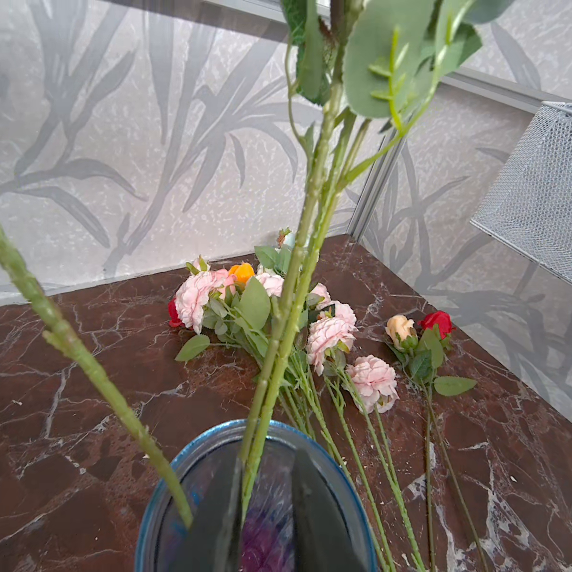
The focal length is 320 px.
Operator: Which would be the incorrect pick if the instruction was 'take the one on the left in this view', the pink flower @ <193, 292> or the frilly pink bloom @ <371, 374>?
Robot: the frilly pink bloom
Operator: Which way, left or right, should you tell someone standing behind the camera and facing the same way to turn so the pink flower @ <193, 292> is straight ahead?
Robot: left
